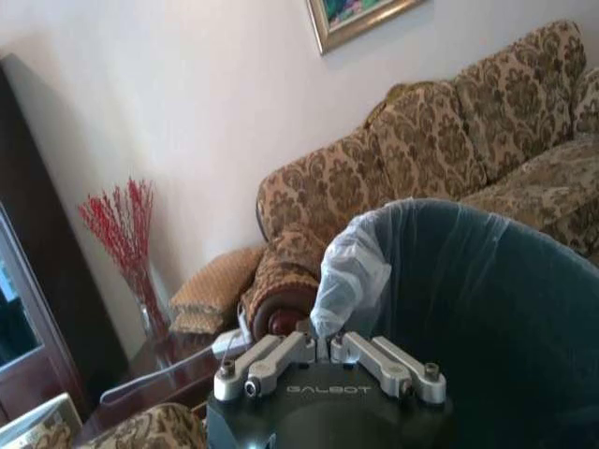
Prompt: What's the distance to the spot at (474, 50) from the camera position? (in cm) Leave out the unit.
Response: 204

Prompt: What's the range from the camera to the sofa located at (450, 140)? (in cm) Leave out the unit.
Response: 177

Prompt: camera to the spot at (175, 377) distance pls
(in cm) Leave out the unit.
Response: 138

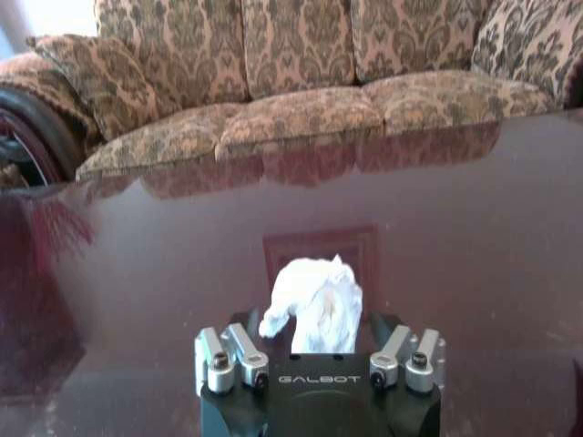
Prompt: What's the distance to the spot at (44, 390) from the camera position? (in cm) Leave out the unit.
Response: 23

Prompt: What's the range from the camera to the spot at (553, 127)? (in cm) Leave out the unit.
Response: 52

Prompt: camera to the spot at (39, 160) distance pls
(in cm) Leave out the unit.
Response: 107

